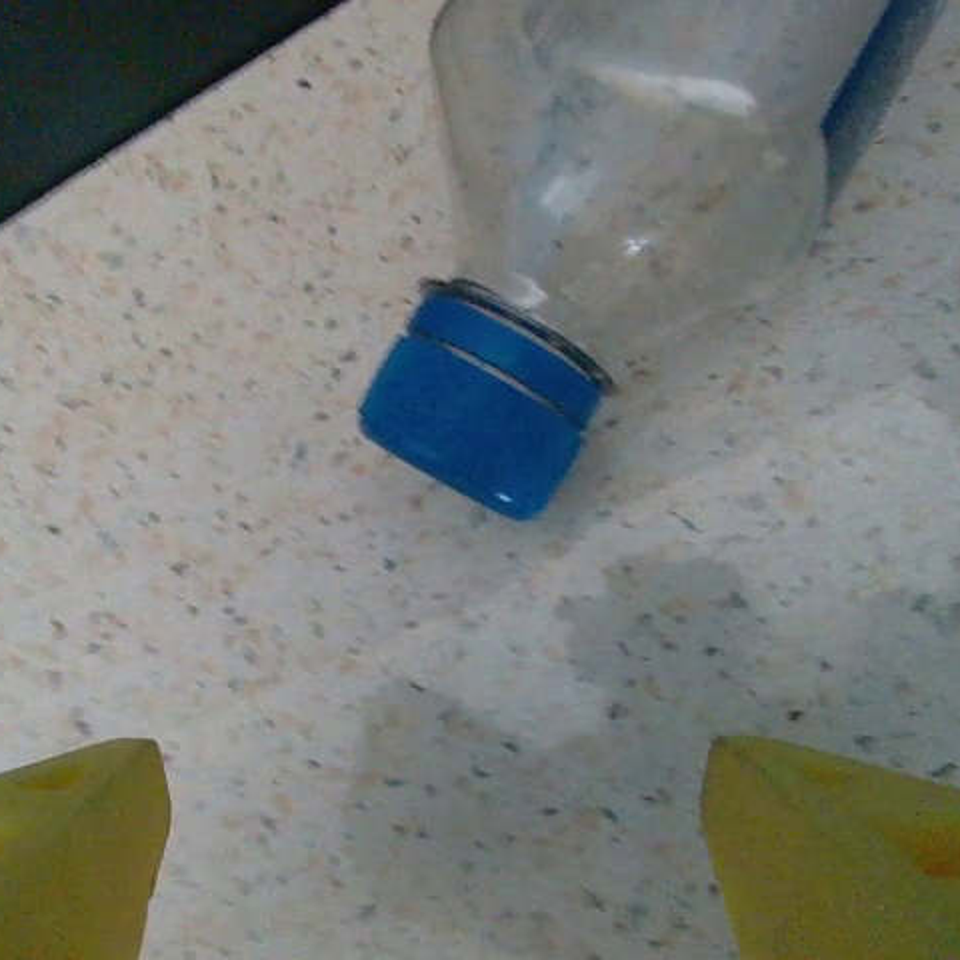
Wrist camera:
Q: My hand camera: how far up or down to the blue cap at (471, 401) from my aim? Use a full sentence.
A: In the end effector frame, the vertical misalignment between the approach axis and the blue cap at (471, 401) is 39 millimeters up.
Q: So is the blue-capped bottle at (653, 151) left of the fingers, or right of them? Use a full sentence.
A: To reach the blue-capped bottle at (653, 151), the hand has to go right.
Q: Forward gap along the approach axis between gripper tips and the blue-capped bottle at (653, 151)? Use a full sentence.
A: Ignoring sideways offset, the blue-capped bottle at (653, 151) is ahead of the fingertips along the tool axis by 33 millimeters.
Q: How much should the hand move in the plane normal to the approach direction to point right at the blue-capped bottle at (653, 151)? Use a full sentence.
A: Move the gripper 26 millimeters to the right and 67 millimeters up.
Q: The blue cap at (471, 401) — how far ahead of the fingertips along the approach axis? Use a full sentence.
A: Depth-wise, along the approach, the blue cap at (471, 401) lies in front of the fingers by 25 millimeters.
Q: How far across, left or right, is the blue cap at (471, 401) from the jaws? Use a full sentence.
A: Lining my fingers up with the blue cap at (471, 401) takes a sideways move of 4 millimeters to the right.
